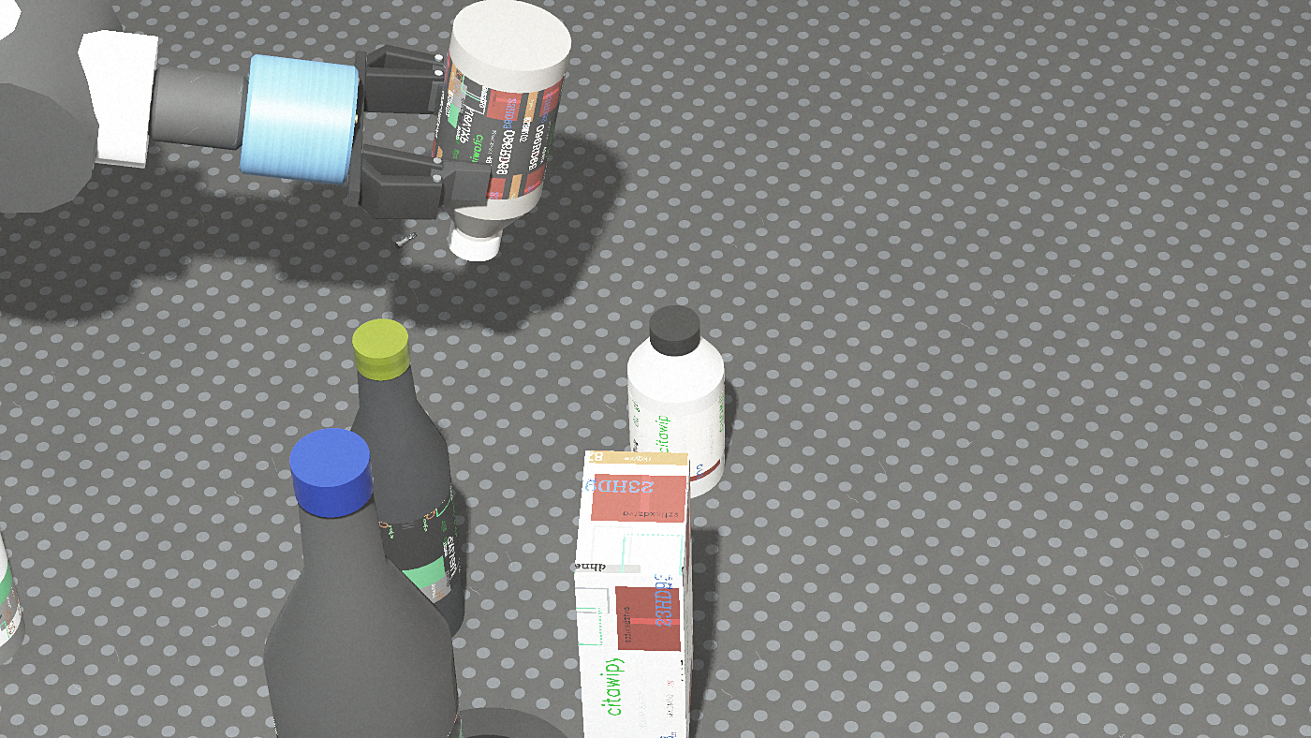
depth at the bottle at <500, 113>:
161 cm
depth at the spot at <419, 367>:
190 cm
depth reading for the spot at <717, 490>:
182 cm
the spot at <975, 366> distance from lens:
189 cm
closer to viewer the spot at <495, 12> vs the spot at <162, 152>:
the spot at <495, 12>
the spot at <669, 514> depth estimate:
157 cm
